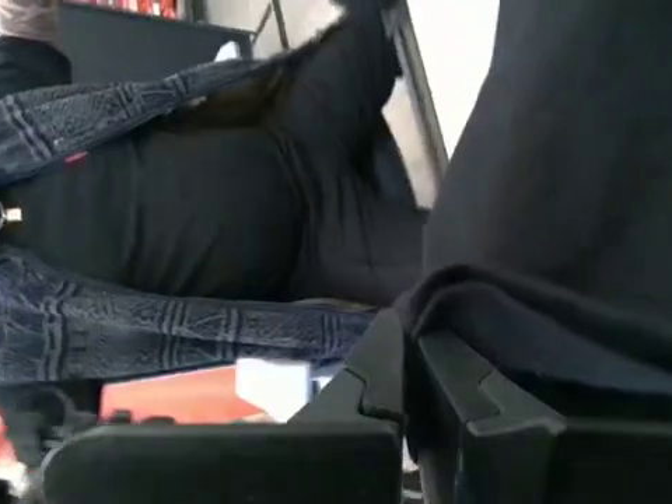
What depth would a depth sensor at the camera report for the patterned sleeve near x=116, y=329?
Roughly 0.750 m

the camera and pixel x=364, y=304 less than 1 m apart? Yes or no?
Yes

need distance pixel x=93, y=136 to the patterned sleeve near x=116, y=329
Roughly 0.326 m

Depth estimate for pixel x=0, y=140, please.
Roughly 0.729 m

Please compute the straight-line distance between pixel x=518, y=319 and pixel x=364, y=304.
Roughly 0.684 m

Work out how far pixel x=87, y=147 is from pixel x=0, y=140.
Roughly 0.120 m

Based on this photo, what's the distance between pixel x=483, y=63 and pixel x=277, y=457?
Roughly 0.288 m

